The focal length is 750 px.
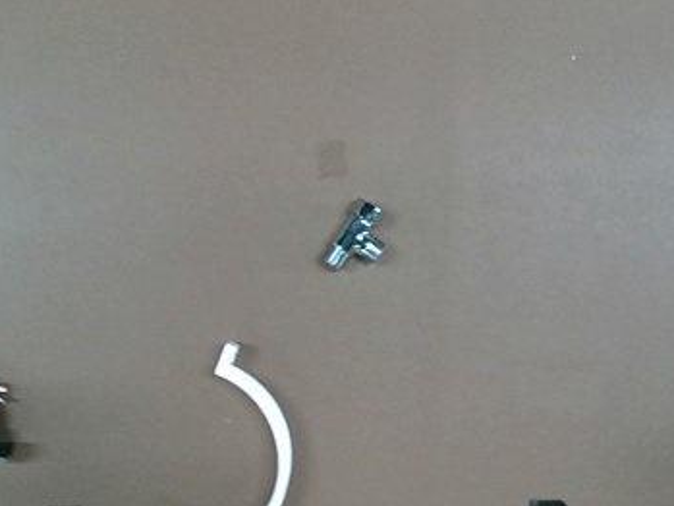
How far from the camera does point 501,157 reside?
594 millimetres

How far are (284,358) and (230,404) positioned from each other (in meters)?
0.056

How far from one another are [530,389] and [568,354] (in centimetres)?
4.2

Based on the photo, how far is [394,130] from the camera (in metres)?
0.593

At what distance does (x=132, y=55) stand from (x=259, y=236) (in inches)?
6.93

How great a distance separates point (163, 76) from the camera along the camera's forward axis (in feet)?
1.947

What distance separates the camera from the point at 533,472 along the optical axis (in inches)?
23.31

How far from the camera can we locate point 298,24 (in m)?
0.594

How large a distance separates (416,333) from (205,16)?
302 mm

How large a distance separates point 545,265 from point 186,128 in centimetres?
30.5

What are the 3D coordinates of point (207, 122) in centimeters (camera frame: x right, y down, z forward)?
(-10.2, -10.3, 59.3)

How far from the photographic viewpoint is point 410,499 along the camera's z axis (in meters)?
0.591

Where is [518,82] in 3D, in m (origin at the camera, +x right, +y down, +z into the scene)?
(0.146, -0.137, 0.594)

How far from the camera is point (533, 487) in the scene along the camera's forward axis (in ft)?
1.942

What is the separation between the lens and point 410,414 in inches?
23.31

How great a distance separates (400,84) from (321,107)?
66mm

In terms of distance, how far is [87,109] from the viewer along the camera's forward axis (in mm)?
593

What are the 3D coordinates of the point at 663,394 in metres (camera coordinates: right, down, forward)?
(0.262, 0.114, 0.593)
